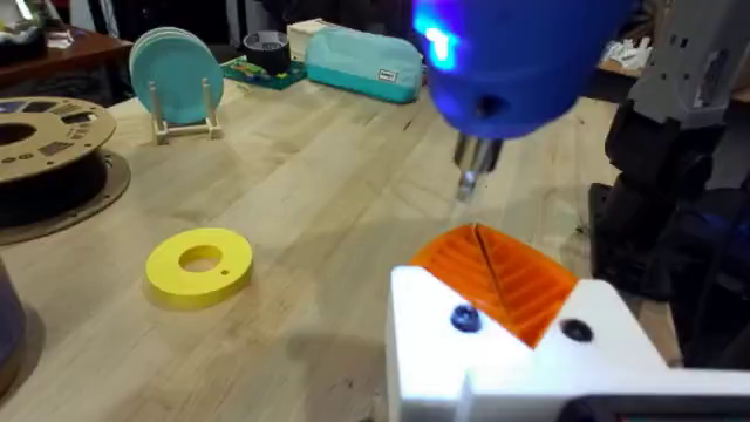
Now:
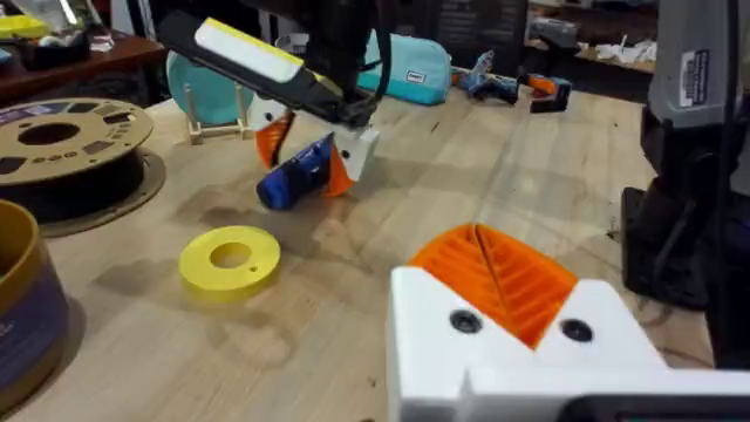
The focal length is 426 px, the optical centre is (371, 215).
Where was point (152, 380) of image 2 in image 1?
[119, 391]
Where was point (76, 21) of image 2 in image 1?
[32, 17]
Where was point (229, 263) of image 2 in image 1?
[198, 266]
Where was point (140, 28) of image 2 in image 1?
[101, 25]
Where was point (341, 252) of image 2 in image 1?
[313, 254]
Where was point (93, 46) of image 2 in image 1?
[50, 43]
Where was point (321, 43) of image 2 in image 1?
moved
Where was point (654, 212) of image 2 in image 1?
[622, 207]
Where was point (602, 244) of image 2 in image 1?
[572, 239]
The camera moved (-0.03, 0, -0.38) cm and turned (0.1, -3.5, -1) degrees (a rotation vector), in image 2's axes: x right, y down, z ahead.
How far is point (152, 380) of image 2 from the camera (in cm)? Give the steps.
Match in image 1: (119, 391)
Lens distortion: small
Without the rotation = (119, 391) rotated by (-0.1, 3.5, 1) degrees = (150, 382)
Disparity in x = 150 − 152 = -2 px, too small to triangulate
Depth ≈ 30.5 cm
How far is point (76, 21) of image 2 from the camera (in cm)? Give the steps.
Match in image 1: (32, 17)
Lens distortion: small
Without the rotation = (32, 17) rotated by (-0.1, 3.5, 1) degrees = (76, 21)
Disparity in x = 76 − 76 = 0 px, too small to triangulate
Depth ≈ 128.4 cm
